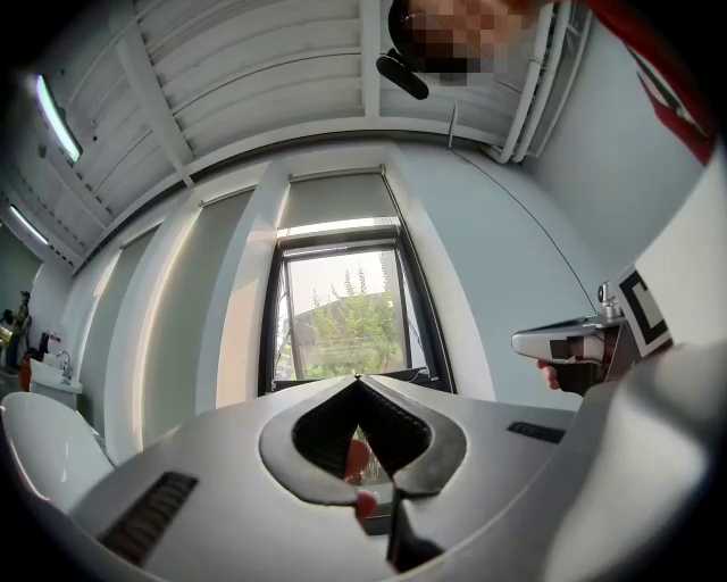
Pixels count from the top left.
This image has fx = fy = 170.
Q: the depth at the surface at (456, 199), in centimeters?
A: 70.6 centimeters
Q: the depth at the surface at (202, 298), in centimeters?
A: 71.3 centimeters
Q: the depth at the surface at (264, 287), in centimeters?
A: 72.8 centimeters
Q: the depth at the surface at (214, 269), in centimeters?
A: 78.8 centimeters
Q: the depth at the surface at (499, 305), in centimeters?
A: 45.5 centimeters
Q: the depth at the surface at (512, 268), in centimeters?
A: 51.9 centimeters
